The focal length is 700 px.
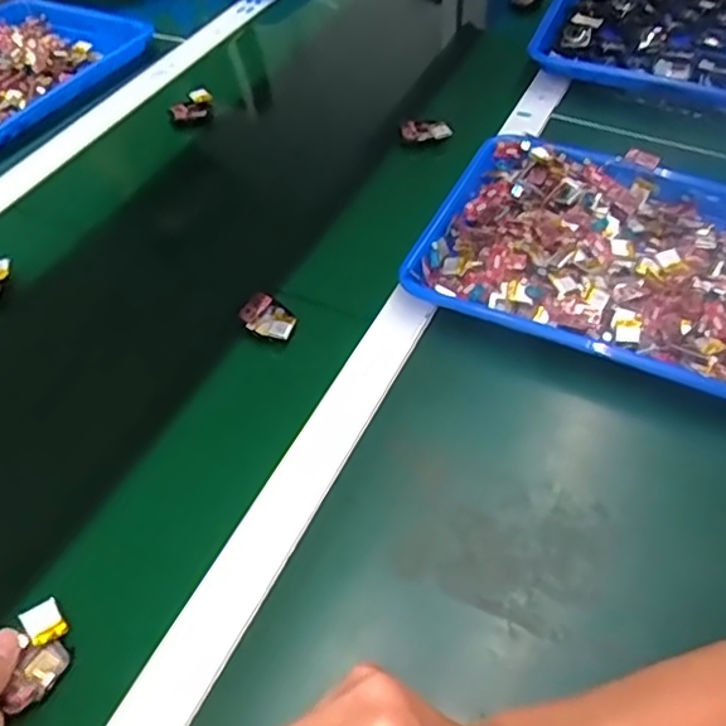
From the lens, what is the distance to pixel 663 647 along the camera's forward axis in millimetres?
403

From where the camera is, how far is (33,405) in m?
0.603

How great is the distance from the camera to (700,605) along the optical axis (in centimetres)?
41.4

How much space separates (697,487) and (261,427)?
34.4cm

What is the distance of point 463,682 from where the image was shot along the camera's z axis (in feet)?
1.304

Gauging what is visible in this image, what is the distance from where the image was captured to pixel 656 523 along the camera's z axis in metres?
0.451

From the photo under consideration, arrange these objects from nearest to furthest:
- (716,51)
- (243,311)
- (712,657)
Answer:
1. (712,657)
2. (243,311)
3. (716,51)

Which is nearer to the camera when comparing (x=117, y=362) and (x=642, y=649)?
(x=642, y=649)

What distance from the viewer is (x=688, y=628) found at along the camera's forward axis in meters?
0.406

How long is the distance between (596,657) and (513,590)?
2.33 inches

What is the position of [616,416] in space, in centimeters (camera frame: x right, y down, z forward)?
(19.2, 4.1, 52.2)

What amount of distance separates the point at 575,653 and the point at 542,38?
2.175ft

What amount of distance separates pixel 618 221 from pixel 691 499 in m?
0.268

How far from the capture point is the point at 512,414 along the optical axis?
0.524 meters

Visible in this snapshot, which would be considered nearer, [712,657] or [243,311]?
[712,657]

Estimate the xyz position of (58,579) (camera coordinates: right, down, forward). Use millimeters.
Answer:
(-254, 181, 597)

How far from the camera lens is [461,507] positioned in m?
0.472

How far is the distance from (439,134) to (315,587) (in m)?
0.493

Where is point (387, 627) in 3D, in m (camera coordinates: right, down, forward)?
(0.015, 0.158, 0.418)

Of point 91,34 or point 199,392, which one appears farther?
point 91,34

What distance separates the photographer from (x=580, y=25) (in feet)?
2.655

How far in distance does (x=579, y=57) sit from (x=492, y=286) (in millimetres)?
372

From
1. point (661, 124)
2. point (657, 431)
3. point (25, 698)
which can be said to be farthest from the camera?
point (661, 124)
